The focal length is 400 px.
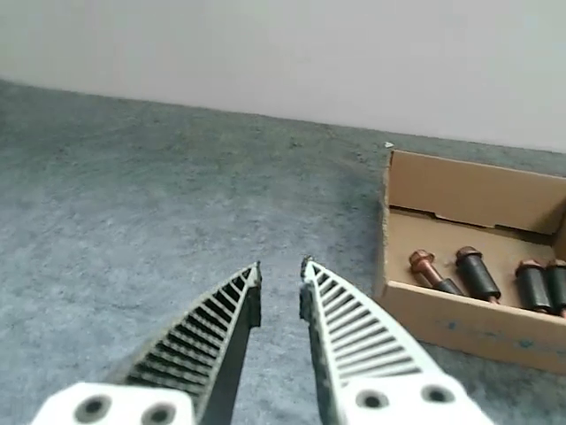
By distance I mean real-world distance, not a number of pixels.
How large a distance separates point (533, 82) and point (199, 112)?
0.373 metres

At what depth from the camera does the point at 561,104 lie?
1.416ft

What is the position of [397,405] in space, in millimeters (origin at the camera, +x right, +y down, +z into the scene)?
(21, 35, 72)

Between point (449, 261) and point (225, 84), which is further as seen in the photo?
point (225, 84)

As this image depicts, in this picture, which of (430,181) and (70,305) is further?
(430,181)

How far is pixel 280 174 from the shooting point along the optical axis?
40.4 centimetres

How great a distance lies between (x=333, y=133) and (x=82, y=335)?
13.06 inches

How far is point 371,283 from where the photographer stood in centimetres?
30.5

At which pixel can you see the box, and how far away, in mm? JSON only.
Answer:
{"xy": [469, 323], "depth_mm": 246}

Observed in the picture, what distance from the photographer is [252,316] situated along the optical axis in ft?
0.396

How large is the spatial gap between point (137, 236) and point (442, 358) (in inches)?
9.69

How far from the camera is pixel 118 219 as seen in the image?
344 millimetres

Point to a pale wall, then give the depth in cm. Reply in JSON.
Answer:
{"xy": [283, 53], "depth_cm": 44.3}

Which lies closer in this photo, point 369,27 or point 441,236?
point 441,236

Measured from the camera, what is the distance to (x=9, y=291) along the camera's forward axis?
0.930 feet

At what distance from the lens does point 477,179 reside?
341mm

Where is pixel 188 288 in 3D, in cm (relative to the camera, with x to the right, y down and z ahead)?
(-6.9, 5.6, 29.3)

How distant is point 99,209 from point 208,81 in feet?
0.694

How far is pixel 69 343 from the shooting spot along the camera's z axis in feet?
0.841
